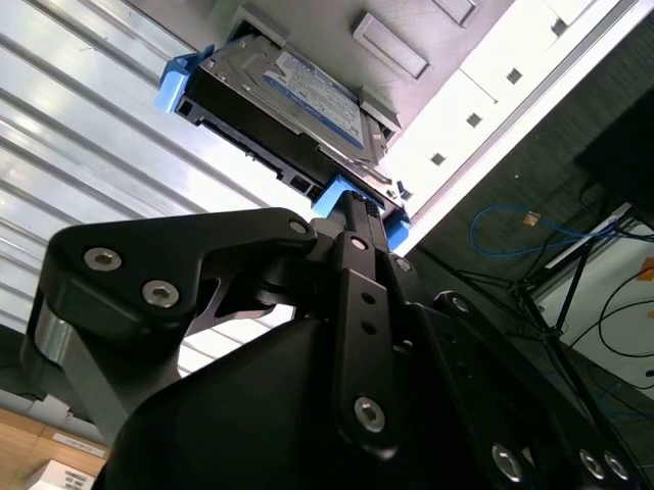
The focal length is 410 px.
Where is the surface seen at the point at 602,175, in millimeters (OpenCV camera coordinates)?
(817, -200, 1184)

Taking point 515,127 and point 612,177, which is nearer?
point 515,127

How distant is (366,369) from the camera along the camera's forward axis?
0.241 ft

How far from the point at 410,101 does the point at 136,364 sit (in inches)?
10.84

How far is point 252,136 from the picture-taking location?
16.2cm

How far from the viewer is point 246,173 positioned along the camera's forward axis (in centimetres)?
33.8

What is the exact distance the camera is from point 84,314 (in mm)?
70

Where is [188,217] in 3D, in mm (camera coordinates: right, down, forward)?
(-32, -6, 95)

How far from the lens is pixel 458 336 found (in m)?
0.094

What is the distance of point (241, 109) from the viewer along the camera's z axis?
157 millimetres

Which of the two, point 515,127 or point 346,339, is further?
point 515,127

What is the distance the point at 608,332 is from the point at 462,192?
141.2 cm

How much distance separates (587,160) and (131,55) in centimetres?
125.5

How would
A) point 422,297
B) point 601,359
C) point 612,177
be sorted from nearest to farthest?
point 422,297, point 612,177, point 601,359

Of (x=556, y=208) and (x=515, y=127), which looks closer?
(x=515, y=127)

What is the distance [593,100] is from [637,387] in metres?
1.162

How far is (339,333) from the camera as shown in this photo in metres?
0.080

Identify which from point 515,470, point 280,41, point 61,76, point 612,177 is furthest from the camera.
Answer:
point 612,177

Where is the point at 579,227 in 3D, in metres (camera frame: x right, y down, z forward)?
(0.812, -0.050, 1.282)

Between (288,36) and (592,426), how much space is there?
0.895 feet

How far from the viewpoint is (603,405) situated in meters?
1.658

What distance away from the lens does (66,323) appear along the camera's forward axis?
7.2 cm

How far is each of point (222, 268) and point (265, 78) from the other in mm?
117
